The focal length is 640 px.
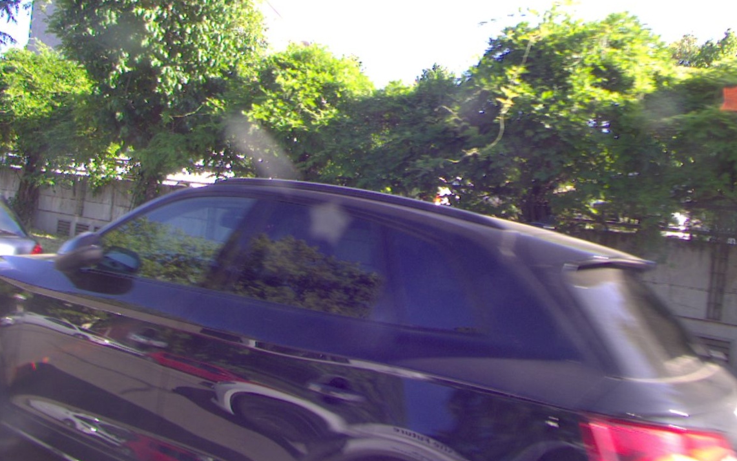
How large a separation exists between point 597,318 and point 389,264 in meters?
0.73

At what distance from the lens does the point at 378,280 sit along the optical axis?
88.7 inches

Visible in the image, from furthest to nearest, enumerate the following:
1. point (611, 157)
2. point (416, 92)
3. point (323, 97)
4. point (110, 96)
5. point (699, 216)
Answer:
point (110, 96), point (323, 97), point (416, 92), point (699, 216), point (611, 157)

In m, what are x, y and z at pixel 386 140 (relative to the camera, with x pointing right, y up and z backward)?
(0.31, 1.40, -10.34)

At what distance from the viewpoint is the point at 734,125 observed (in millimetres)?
6827

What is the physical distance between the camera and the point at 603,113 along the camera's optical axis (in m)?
8.19

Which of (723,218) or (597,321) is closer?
(597,321)

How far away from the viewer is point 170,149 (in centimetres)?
1171

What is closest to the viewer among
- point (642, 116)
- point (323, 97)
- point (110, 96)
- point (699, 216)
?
point (642, 116)

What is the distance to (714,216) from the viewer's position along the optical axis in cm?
865

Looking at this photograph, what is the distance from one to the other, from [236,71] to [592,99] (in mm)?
7251

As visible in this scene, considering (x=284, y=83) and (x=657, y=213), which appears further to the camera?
(x=284, y=83)

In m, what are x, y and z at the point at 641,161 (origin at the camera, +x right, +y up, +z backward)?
(3.47, 0.83, -7.91)

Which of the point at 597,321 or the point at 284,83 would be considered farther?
the point at 284,83

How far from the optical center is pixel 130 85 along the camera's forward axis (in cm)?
1258

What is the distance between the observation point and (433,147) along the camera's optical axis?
9360 mm

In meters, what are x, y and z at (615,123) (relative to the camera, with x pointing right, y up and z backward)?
(3.37, 1.39, -8.48)

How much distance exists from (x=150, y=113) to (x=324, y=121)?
3.83 m

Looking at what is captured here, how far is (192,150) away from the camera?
12018 millimetres

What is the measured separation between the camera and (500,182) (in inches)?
344

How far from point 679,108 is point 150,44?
8.93m

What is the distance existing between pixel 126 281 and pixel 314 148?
824cm

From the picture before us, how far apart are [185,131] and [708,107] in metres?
8.50
